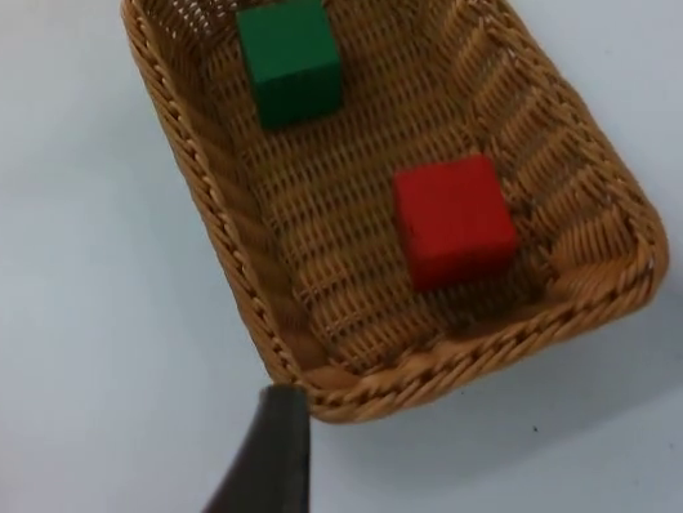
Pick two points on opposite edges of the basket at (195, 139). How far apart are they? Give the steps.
Real span ≈ 19.5 cm
Opposite edges: (203, 219), (553, 64)
Span in the image = √((553 − 203)² + (219 − 64)²) = 383 px
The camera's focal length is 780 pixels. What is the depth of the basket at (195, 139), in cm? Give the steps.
Distance from the camera = focal length × real span ÷ span in the image = 780 × 19.5 ÷ 383 = 39.7 cm
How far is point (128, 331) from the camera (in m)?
0.438
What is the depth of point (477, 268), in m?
0.392
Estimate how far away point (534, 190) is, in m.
0.423
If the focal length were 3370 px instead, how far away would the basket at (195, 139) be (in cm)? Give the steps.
Distance from the camera = focal length × real span ÷ span in the image = 3370 × 19.5 ÷ 383 = 171.6 cm
